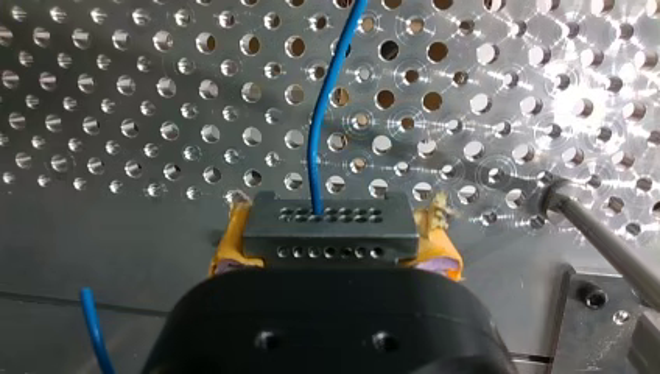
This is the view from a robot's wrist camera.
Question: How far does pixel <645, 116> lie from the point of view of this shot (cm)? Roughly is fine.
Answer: 19 cm

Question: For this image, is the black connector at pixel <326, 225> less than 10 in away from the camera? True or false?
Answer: True

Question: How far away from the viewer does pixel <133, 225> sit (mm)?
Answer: 240 mm

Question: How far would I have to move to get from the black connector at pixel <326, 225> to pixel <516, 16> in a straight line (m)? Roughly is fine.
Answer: 0.13 m

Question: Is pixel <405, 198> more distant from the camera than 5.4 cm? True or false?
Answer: True

